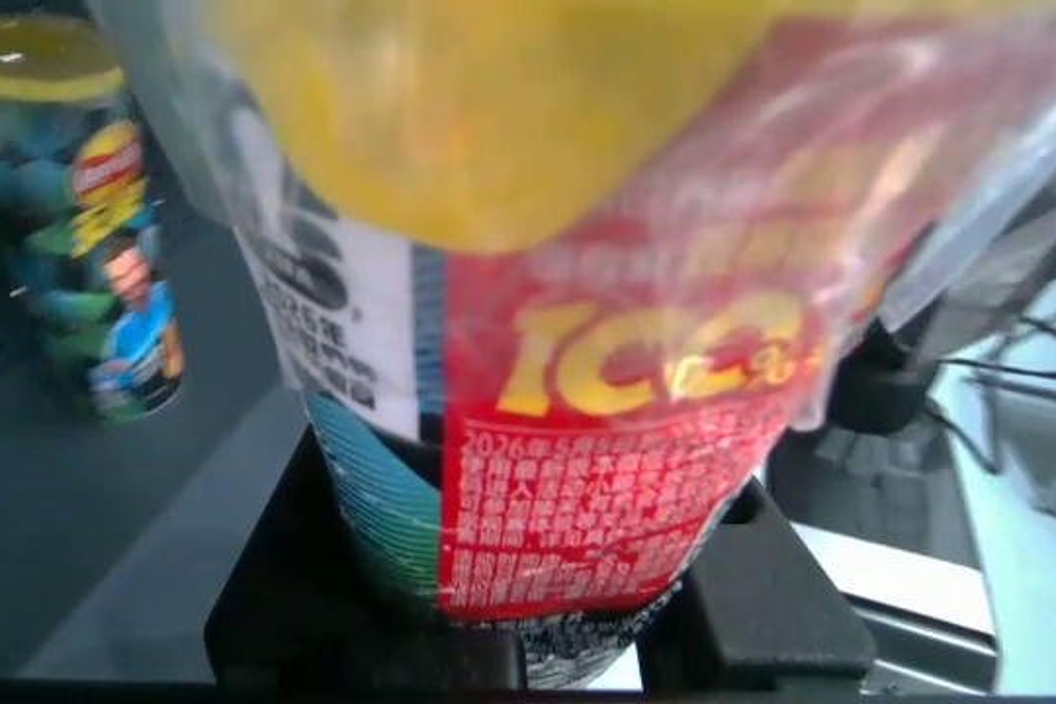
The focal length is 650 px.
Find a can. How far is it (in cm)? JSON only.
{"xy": [24, 67], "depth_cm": 25.4}
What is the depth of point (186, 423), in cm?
38.1
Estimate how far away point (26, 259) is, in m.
0.292
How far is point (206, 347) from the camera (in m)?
0.433
